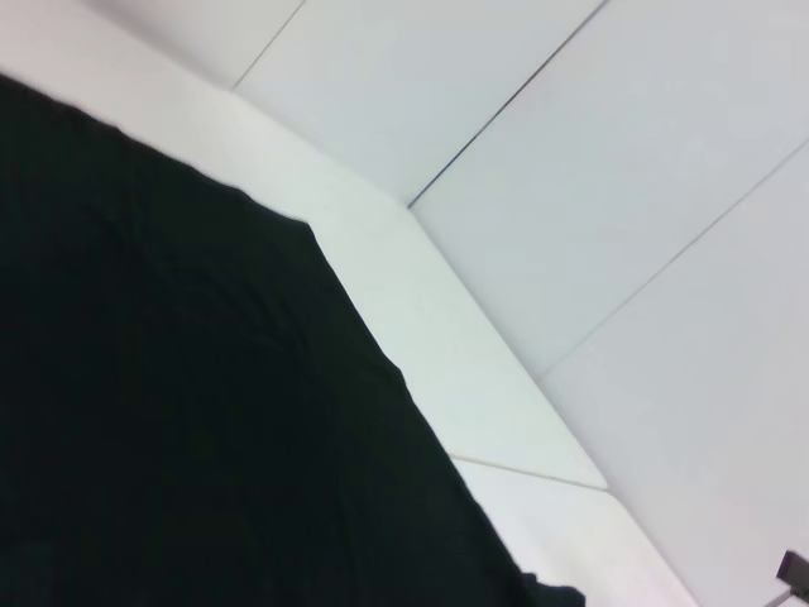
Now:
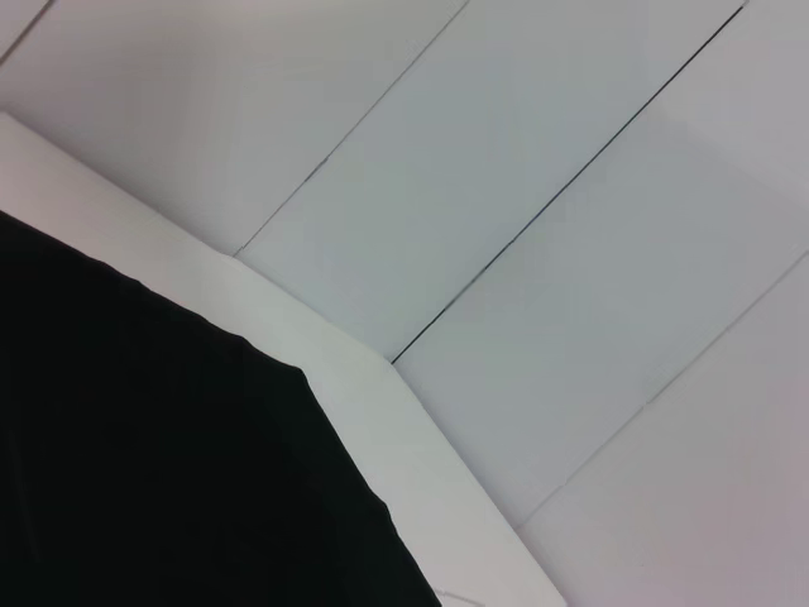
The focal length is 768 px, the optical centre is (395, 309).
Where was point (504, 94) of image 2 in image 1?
out of view
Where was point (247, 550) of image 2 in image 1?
[246, 437]
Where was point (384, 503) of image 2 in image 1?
[399, 370]
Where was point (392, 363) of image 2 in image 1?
[408, 208]
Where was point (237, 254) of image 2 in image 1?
[235, 87]
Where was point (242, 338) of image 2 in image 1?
[239, 191]
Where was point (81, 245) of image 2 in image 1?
[49, 86]
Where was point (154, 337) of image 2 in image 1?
[137, 194]
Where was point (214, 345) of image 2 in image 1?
[208, 201]
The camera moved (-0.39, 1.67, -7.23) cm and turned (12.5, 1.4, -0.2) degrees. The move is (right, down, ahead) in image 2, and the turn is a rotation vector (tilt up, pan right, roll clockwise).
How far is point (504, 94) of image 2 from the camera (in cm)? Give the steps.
Match in image 1: out of view, so can't triangulate
Depth by eye ≈ 112.5 cm
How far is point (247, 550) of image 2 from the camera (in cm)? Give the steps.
Match in image 1: (246, 437)
Lens distortion: small
With the camera's turn undone = (246, 437) rotated by (-12.5, -1.4, 0.2) degrees = (215, 619)
Shift in y = 619 - 550 = 69 px
Pixels from centre = 619 - 309 = 310 px
Depth = (focal length × move down - pixels from centre × move ahead) / shift = (768 × 1.67 - 310 × (-7.23)) / 69 = (1282.56 - (-2241.3)) / 69 = 3523.86 / 69 = 51.1 cm
